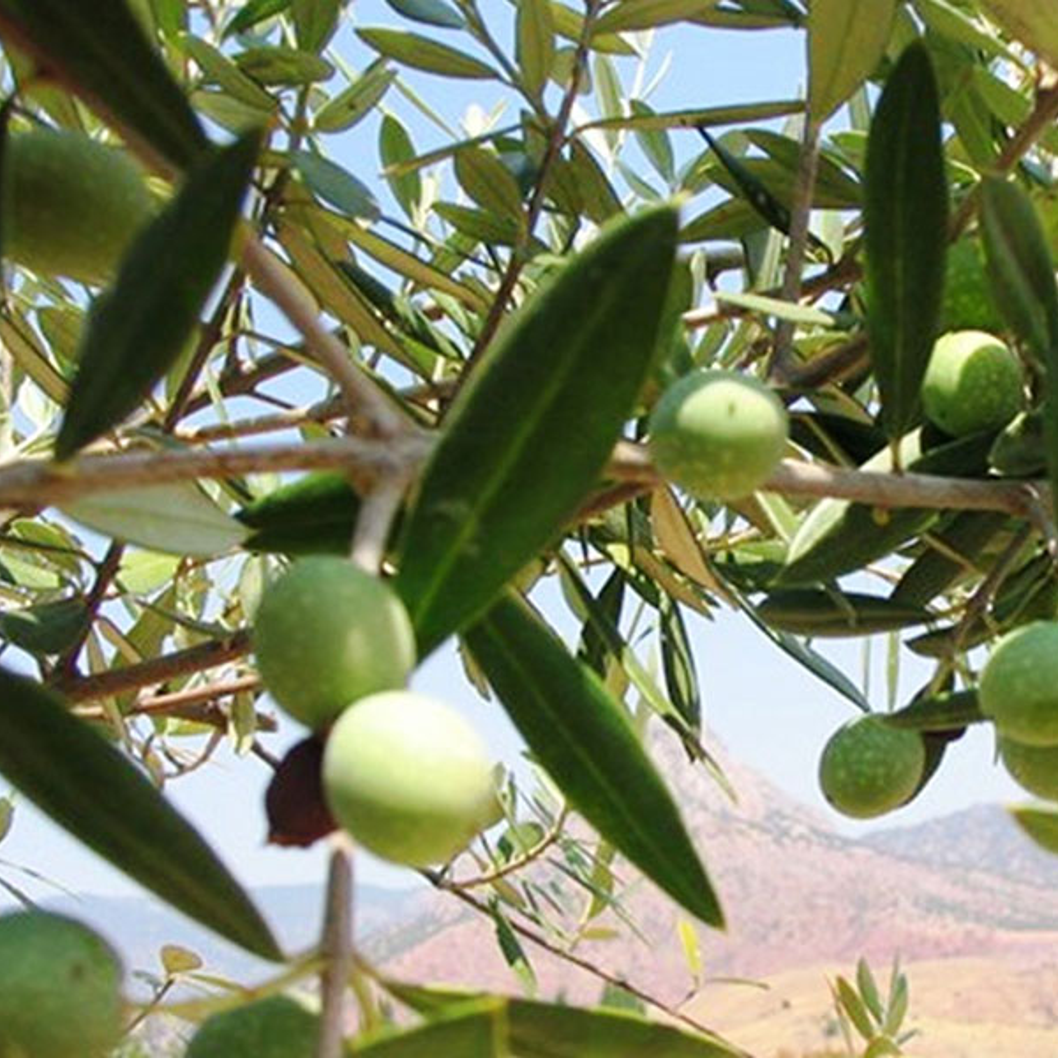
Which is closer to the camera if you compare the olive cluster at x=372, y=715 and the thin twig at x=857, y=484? the olive cluster
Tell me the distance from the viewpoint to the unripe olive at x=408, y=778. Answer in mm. 278 mm
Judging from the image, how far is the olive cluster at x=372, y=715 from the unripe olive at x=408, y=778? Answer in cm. 0.8 cm
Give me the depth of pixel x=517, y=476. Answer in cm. 31.7 cm
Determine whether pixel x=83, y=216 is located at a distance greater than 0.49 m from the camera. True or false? false
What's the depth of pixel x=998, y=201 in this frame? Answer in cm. 37.5 cm
